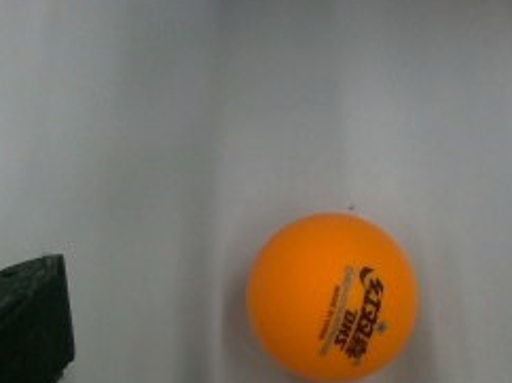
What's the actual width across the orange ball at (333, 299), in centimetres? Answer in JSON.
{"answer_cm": 3.7}
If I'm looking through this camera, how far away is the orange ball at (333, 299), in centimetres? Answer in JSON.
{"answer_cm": 9.3}
